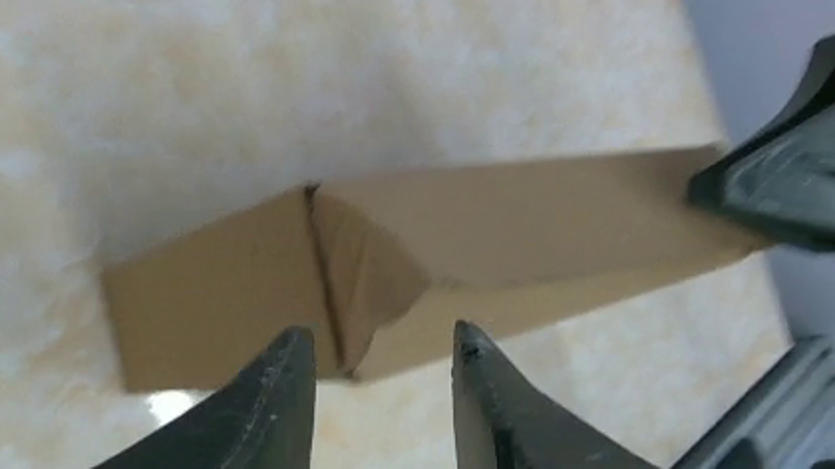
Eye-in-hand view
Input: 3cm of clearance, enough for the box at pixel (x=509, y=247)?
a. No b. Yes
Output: a.
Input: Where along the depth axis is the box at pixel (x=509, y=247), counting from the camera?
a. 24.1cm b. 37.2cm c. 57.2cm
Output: a.
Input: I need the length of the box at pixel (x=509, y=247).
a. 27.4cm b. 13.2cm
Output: a.
